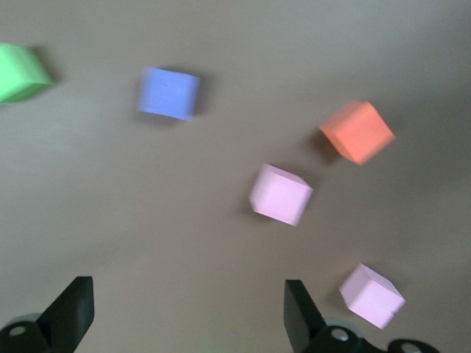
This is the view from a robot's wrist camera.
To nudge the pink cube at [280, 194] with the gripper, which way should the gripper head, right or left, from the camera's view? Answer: right
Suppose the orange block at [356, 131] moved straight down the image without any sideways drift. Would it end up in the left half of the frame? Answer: no
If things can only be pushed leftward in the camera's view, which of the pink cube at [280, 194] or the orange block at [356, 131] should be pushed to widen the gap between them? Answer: the pink cube
